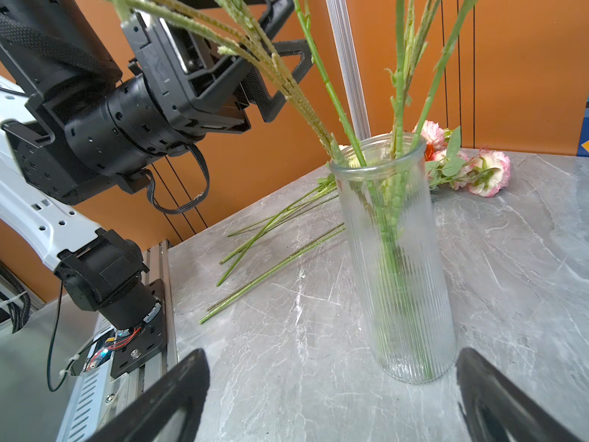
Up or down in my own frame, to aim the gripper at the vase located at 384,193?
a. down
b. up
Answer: b.
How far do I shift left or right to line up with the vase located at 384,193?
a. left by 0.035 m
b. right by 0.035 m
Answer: b.
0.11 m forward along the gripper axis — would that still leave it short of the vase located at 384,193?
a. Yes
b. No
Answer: b.
